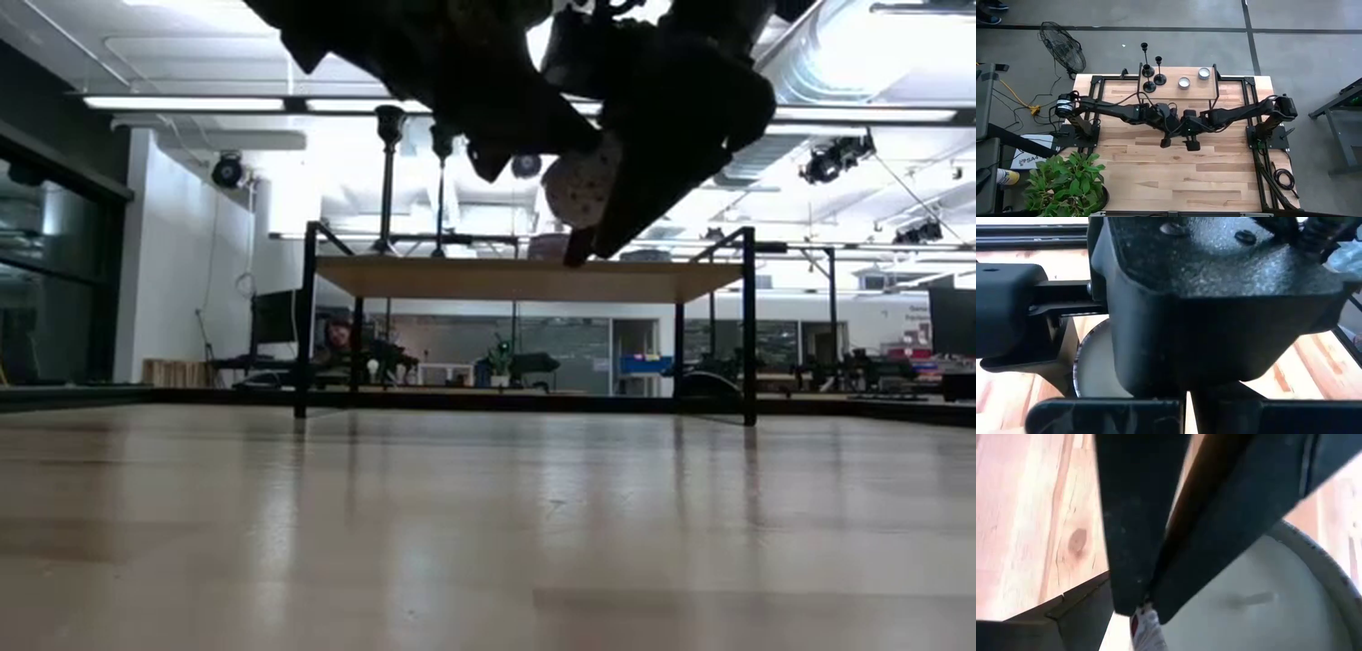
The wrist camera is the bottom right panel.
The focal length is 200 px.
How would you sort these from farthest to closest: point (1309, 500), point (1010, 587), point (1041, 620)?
point (1309, 500) > point (1010, 587) > point (1041, 620)

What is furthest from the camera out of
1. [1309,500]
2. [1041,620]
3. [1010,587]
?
[1309,500]

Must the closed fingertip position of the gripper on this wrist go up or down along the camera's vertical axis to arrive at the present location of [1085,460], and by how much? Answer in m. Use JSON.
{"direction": "up", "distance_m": 0.111}

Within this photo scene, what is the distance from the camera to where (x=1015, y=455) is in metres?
0.21

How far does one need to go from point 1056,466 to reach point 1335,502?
344 millimetres

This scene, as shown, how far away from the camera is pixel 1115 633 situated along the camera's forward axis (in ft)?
0.65

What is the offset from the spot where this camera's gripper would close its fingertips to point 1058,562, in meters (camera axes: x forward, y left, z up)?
(0.091, 0.128, -0.002)

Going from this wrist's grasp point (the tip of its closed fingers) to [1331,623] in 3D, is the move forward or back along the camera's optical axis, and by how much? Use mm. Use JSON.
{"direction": "back", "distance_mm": 46}

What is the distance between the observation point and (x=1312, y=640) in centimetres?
7.1

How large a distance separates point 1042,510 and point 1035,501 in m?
0.01

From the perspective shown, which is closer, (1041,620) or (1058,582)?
(1041,620)

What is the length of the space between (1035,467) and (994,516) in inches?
2.59

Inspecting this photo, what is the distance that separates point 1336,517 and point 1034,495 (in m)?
0.36

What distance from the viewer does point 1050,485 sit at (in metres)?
0.21

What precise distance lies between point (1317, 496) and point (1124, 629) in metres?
0.28

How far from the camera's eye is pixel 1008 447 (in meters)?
0.21

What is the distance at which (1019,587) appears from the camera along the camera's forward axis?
19.2 cm

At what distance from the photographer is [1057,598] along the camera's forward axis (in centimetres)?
7.0

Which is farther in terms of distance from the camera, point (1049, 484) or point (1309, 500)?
point (1309, 500)

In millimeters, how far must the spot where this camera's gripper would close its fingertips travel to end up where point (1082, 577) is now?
140

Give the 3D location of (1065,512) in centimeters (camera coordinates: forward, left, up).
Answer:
(20.7, 11.5, 3.2)

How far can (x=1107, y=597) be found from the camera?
90 mm

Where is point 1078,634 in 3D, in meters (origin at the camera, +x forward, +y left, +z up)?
(0.068, 0.033, -0.032)

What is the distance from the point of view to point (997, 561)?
0.19m

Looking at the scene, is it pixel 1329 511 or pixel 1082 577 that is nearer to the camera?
pixel 1082 577

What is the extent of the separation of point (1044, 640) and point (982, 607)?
202 mm

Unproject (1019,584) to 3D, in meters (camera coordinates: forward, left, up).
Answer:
(0.192, 0.152, -0.041)
